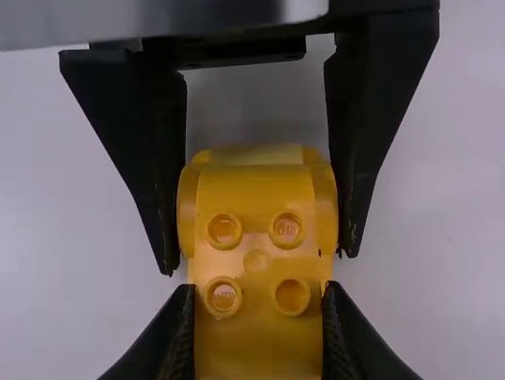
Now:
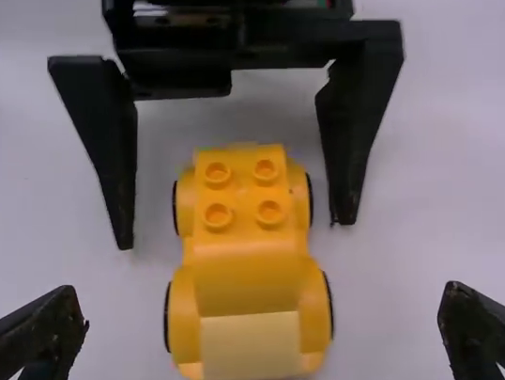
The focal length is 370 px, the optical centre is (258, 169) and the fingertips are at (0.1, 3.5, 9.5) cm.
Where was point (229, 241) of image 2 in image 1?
[239, 331]
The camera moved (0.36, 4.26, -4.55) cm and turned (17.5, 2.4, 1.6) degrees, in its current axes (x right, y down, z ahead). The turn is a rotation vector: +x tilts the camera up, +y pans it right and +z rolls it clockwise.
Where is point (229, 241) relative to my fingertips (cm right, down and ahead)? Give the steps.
In image 1: (239, 331)
Lens distortion: small
Without the rotation = (239, 331) rotated by (-17.5, -2.4, -1.6) degrees = (225, 494)
Parallax in y = 494 - 241 = 253 px
Pixels from centre = 494 - 169 = 325 px
Depth = (focal length * move down - pixels from centre * move ahead) / parallax = (370 * 4.26 - 325 * (-4.55)) / 253 = (1576.2 - (-1478.75)) / 253 = 3054.95 / 253 = 12.1 cm
Right of the camera = (x - centre x) * depth / focal length = (229 - 258) * 12.1 / 370 = -0.9 cm
Down from the camera = (y - centre y) * depth / focal length = (241 - 169) * 12.1 / 370 = 2.4 cm
From the fingertips = (right, down, depth) - fingertips = (-0.9, 2.4, 12.1) - (0.1, 3.5, 9.5) = (-1.0, -1.1, 2.6) cm
Between the fingers? no
